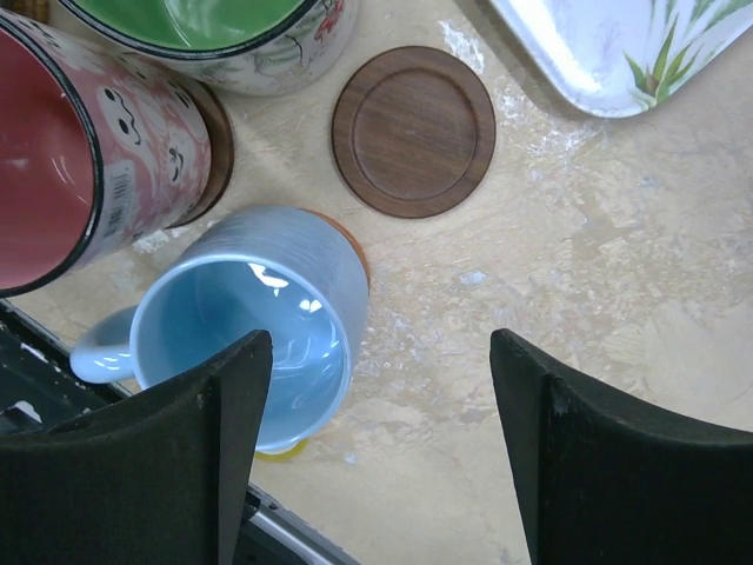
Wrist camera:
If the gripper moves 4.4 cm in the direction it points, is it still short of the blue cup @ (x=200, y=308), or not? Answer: Yes
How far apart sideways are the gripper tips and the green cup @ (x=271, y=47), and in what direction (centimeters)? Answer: 3.4 cm to the left
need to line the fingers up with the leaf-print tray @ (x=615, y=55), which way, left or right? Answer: Right
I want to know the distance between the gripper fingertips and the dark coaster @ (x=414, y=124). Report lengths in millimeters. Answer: 146 mm
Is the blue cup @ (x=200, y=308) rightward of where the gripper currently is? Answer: No
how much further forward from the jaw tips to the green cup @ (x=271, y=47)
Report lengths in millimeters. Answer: 67 mm
